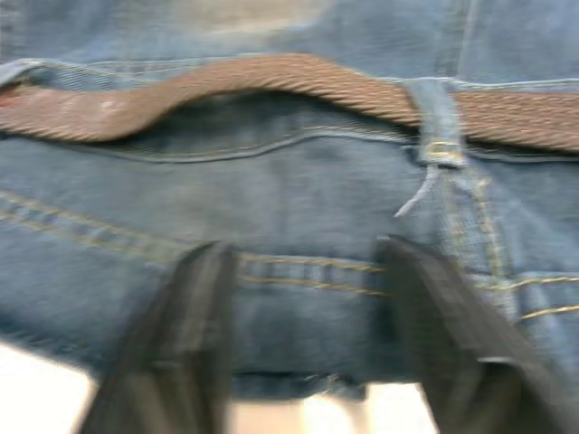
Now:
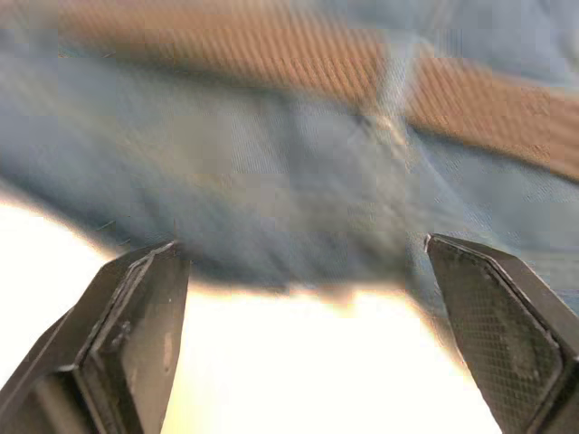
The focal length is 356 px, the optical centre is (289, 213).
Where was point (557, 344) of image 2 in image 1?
on the gripper
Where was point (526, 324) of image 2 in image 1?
on the gripper
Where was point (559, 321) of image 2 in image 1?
on the gripper
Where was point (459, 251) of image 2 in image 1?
on the gripper
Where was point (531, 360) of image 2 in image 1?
on the gripper
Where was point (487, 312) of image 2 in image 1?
on the gripper
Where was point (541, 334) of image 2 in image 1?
on the gripper
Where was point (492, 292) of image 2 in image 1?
on the gripper
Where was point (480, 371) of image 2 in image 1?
on the gripper
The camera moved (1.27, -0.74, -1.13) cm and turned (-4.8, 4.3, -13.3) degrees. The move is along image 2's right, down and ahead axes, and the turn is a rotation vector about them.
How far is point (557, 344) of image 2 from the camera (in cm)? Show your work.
Same point in image 1: it moves with the camera, so can't triangulate
Depth ~ 5.7 cm
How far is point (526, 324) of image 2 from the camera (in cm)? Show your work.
Same point in image 1: it moves with the camera, so can't triangulate
Depth ~ 6.2 cm
